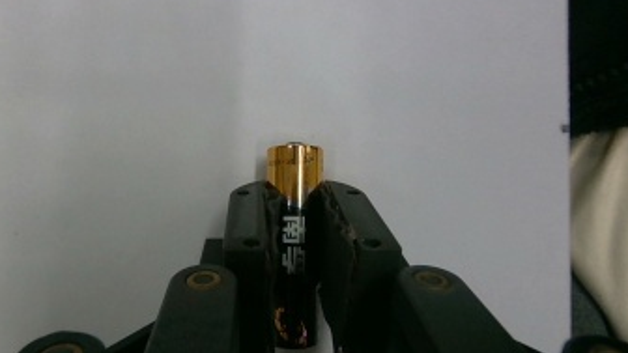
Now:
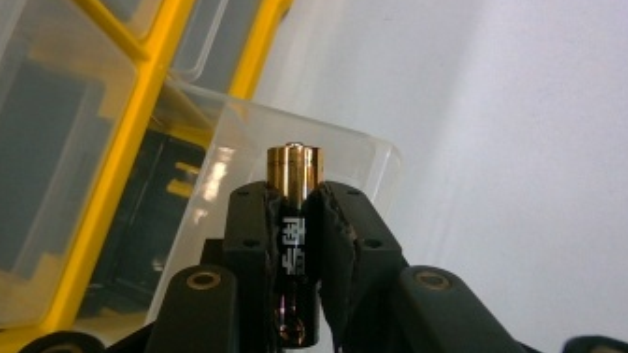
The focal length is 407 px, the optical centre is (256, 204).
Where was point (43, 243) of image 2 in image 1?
out of view
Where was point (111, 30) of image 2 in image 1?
out of view
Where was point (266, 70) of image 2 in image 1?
out of view
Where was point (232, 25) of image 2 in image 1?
out of view
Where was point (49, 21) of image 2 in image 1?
out of view
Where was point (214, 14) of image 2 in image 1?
out of view
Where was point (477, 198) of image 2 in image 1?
out of view
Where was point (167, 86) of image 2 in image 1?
out of view
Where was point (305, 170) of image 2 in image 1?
moved
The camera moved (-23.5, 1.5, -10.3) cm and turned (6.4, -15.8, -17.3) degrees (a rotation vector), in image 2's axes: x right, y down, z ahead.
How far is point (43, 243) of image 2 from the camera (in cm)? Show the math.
Same point in image 1: out of view, so can't triangulate
Estimated depth ≈ 15.1 cm
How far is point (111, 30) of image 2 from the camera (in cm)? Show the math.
Same point in image 1: out of view, so can't triangulate
Estimated depth ≈ 14.9 cm
